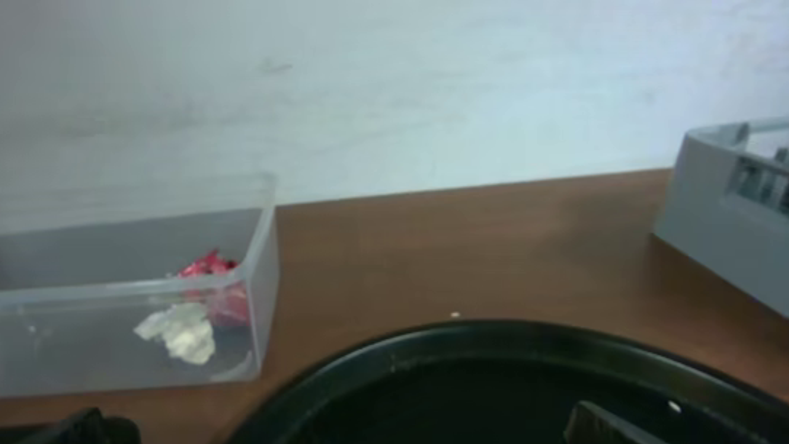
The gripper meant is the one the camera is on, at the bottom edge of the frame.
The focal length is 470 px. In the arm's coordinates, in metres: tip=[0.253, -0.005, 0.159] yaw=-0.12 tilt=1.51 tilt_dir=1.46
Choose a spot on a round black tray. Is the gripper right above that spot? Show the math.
Round black tray: at (457, 438)
Going straight down, the gripper lands: below the image
Gap right in the image ~ 0.059 m
Gap up in the image ~ 0.131 m
Image right, in the arm's axes = (cos(yaw), sin(yaw)) = (cos(-0.12), sin(-0.12)) = (0.993, -0.120)
Image up, in the arm's axes = (-sin(yaw), cos(yaw)) = (0.120, 0.993)
Move = gap right * image right + gap up * image up = 0.059 * (0.993, -0.120) + 0.131 * (0.120, 0.993) = (0.074, 0.123) m
New position = tip + move = (0.253, -0.005) + (0.074, 0.123) = (0.327, 0.118) m
Length of the move = sqrt(0.074**2 + 0.123**2) = 0.144 m
Lined up (within 0.02 m)? 0.144 >= 0.02, so no
